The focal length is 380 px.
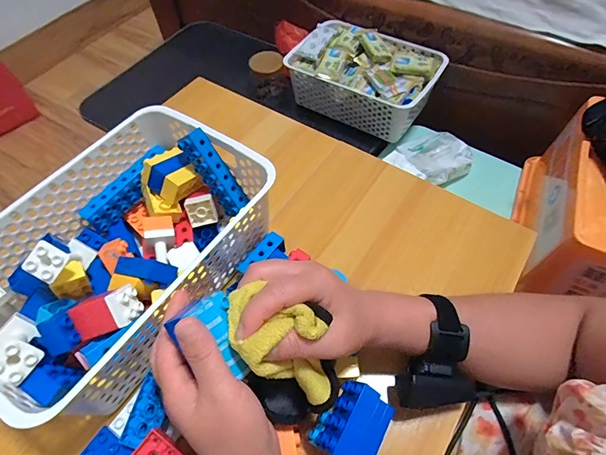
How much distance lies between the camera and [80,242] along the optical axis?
1.398 feet

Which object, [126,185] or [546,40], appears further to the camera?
[546,40]

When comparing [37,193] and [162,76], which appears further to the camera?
[162,76]

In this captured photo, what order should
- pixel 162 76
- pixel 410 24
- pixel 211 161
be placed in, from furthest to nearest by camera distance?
1. pixel 162 76
2. pixel 410 24
3. pixel 211 161

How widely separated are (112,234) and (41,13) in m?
2.24

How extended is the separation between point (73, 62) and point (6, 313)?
64.96 inches

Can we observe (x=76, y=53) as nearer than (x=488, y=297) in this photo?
No

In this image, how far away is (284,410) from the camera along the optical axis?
1.080 ft

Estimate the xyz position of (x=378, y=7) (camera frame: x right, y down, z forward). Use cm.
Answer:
(17.4, -50.8, 86.9)

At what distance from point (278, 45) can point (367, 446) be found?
3.251 ft

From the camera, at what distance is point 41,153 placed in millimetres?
1332

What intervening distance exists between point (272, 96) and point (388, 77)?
317mm

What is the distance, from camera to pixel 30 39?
5.180 ft

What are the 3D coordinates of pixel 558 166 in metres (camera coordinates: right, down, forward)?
(0.441, -0.105, 0.649)

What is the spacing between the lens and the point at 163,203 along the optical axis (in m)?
0.45

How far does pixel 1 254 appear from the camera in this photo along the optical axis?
39.2cm

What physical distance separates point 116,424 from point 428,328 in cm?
31.2

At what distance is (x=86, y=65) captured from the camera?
5.382ft

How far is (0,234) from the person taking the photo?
0.39 meters

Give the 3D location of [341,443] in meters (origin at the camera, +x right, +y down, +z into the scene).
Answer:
(0.032, 0.178, 0.311)

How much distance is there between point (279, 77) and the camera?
0.92 m

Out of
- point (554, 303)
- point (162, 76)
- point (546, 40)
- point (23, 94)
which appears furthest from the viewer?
point (23, 94)

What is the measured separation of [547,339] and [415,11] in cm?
75.4
